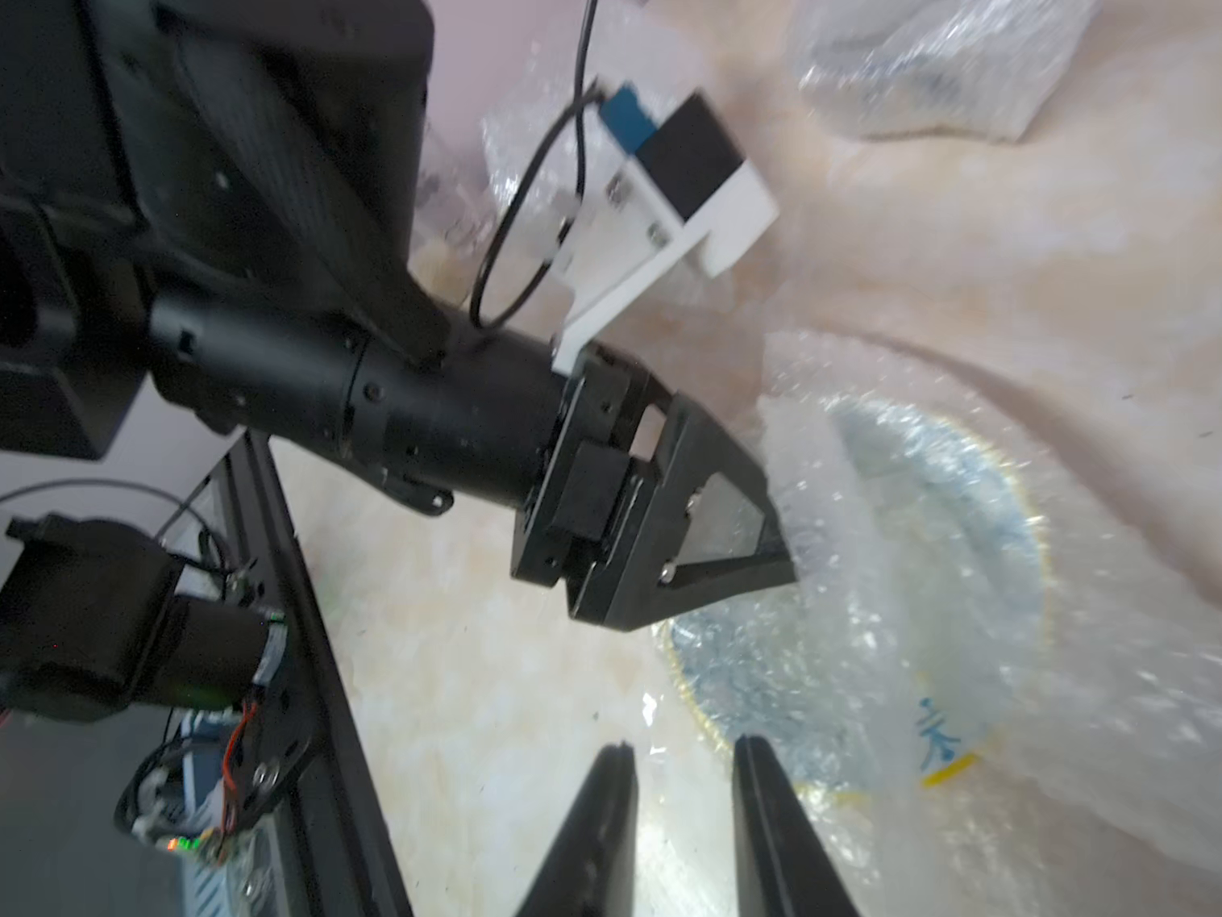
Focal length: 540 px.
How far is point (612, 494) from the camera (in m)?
0.153
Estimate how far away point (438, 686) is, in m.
0.311
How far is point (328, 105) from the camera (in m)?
0.107
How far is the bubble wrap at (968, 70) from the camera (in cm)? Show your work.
Actual size: about 13.3 cm
Edges: (791, 70), (1065, 70)
Size in the image = 1065 - 791 = 274 px
Depth = focal length * actual size / size in the image = 540 * 13.3 / 274 = 26.2 cm
